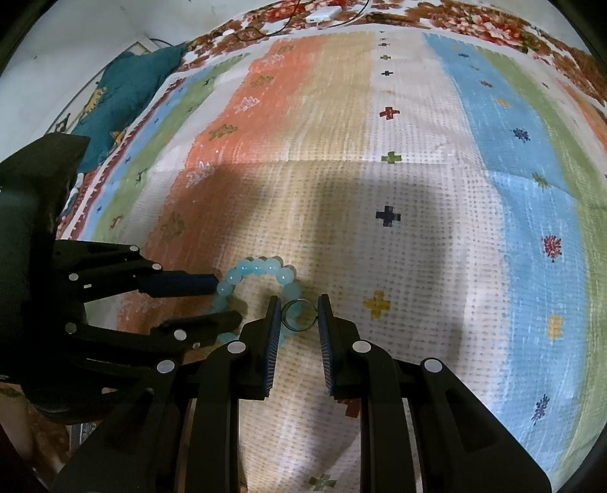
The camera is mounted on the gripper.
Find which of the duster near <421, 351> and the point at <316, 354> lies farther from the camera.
I can't find the duster in this picture.
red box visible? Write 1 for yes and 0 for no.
0
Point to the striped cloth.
<417, 170>
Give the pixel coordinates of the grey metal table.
I can't spot any grey metal table.
